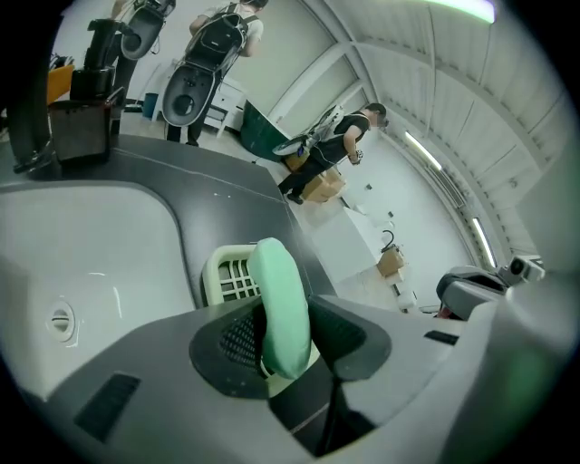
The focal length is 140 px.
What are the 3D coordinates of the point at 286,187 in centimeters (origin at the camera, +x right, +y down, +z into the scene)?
(-1.8, -51.1, 159.0)

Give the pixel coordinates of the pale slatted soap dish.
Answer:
(225, 273)

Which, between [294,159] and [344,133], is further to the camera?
[294,159]

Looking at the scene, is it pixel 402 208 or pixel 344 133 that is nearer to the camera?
pixel 344 133

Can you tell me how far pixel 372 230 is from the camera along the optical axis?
6.701 feet

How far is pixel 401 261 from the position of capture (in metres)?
2.986

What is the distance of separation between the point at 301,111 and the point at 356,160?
6.881 feet

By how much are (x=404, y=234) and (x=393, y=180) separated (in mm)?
1682

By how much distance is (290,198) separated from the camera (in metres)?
2.022

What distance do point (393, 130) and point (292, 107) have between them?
3.374 metres

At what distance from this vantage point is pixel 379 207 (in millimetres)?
3854

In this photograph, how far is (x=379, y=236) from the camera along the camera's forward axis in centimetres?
221.8

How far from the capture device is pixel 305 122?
265.0 centimetres

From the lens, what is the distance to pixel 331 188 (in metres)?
2.518

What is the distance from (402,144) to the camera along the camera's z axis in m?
3.055

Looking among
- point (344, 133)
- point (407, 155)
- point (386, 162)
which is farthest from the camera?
point (386, 162)

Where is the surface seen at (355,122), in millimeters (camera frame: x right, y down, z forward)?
(642, -1021, 1026)

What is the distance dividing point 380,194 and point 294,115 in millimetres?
3389
